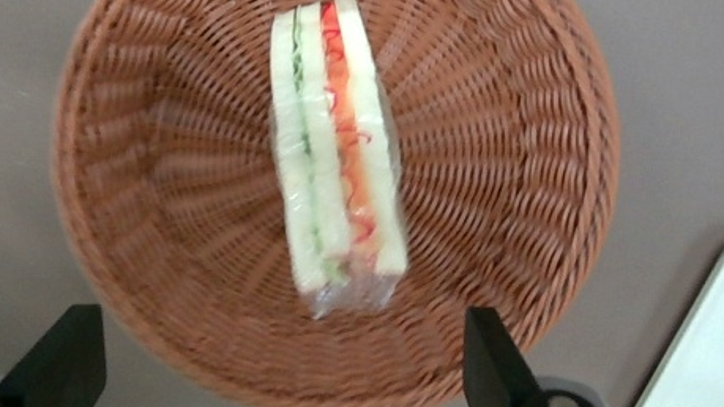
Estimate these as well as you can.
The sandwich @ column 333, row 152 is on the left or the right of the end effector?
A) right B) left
A
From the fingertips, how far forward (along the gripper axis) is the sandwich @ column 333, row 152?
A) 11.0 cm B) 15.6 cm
A
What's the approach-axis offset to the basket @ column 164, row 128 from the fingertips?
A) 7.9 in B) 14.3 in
A
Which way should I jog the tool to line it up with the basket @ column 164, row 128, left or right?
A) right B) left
B
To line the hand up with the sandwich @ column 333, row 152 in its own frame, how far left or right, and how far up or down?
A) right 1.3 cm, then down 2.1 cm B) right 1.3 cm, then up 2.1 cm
B
